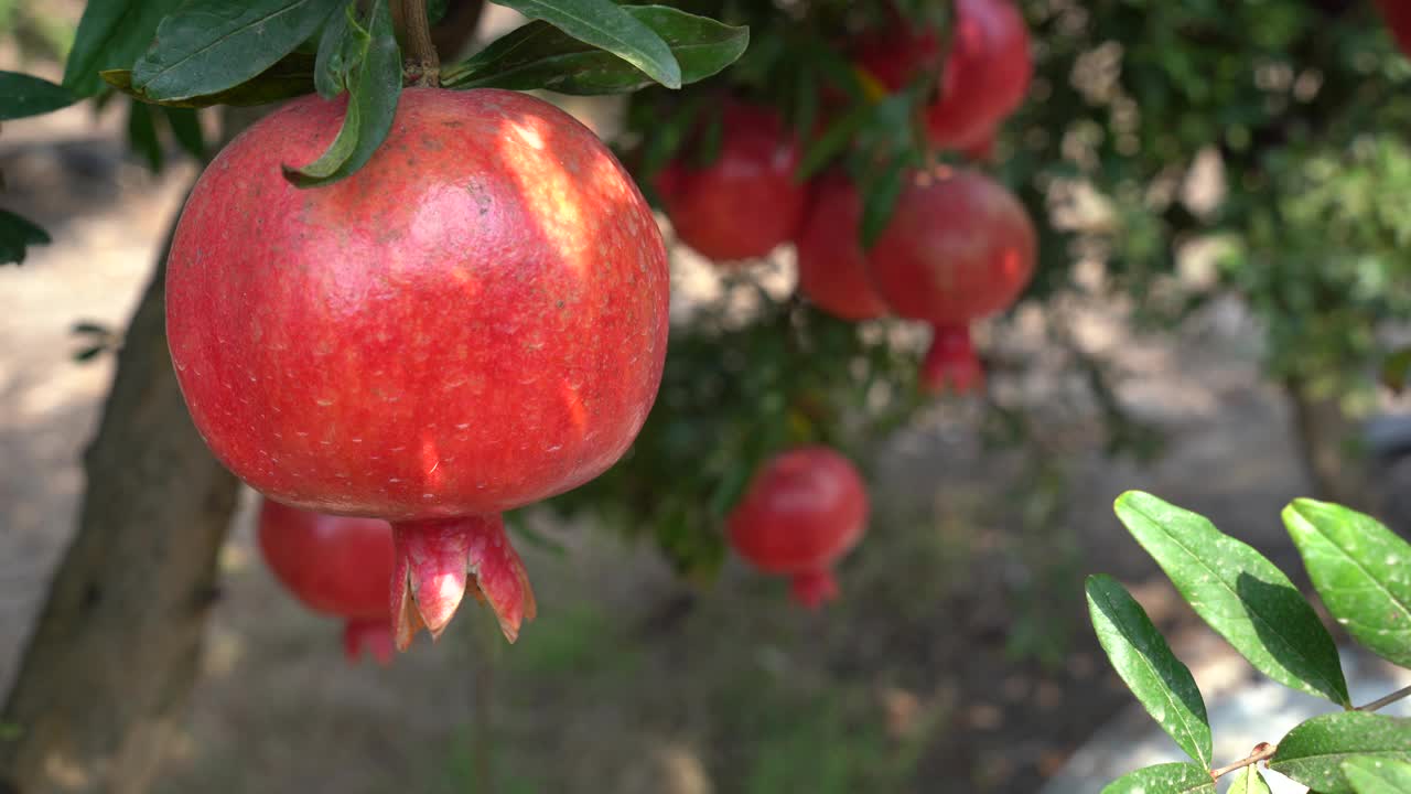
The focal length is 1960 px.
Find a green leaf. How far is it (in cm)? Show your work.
Location: (1238, 596)
Opposite edges: (1124, 493), (1348, 699)
Apparent span = sqrt((1348 - 1124)^2 + (699 - 493)^2) = 304 px
Physical span: about 5.9 cm
Depth = focal length * physical span / apparent span = 1960 * 5.9 / 304 = 38.0 cm
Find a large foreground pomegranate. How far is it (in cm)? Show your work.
Location: (421, 330)
Opposite edges: (187, 202), (633, 436)
Apparent span = sqrt((633 - 187)^2 + (436 - 202)^2) = 504 px
Physical span: about 9.5 cm
Depth = focal length * physical span / apparent span = 1960 * 9.5 / 504 = 36.9 cm
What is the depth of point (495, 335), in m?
0.365
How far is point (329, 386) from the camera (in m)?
0.363
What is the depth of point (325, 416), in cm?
36.6
